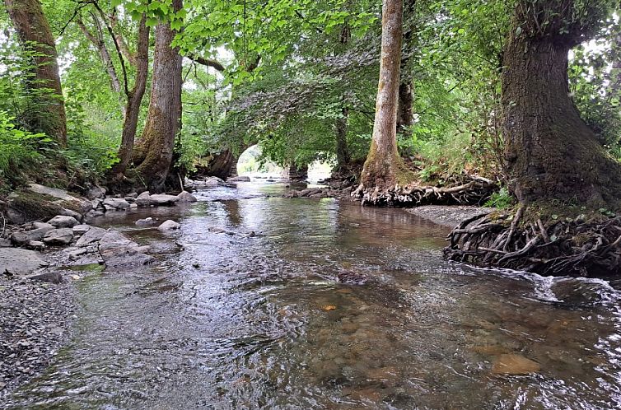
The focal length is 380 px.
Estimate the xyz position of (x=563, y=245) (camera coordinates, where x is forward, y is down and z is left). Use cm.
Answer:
(407, 44, -274)

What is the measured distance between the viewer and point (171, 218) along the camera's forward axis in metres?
8.35

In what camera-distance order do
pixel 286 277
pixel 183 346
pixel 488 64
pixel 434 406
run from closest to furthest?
pixel 434 406
pixel 183 346
pixel 286 277
pixel 488 64

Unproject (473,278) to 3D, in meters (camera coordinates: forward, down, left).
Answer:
(3.96, 0.77, -1.71)

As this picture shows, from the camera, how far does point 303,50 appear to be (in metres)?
14.5

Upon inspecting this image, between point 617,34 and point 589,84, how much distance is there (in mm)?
569

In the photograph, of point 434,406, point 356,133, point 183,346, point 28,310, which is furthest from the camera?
point 356,133

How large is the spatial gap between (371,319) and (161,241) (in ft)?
13.1

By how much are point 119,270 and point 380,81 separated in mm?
8952

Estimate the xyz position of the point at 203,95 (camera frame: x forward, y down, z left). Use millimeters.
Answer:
(23953, -6984, 6827)

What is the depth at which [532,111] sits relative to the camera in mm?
4461

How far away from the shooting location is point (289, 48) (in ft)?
46.2

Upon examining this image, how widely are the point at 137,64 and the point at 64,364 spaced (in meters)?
11.6

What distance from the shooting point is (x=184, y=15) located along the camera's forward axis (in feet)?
12.9

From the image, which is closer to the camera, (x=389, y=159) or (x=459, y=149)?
(x=459, y=149)

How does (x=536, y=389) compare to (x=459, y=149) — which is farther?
(x=459, y=149)

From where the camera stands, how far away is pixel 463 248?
4.75 meters

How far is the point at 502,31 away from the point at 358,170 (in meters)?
12.0

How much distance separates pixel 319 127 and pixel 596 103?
1212cm

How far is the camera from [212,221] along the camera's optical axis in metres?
7.92

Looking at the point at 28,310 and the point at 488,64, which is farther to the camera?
the point at 488,64

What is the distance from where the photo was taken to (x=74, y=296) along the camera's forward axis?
3354 millimetres

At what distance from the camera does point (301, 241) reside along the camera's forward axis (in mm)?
5816
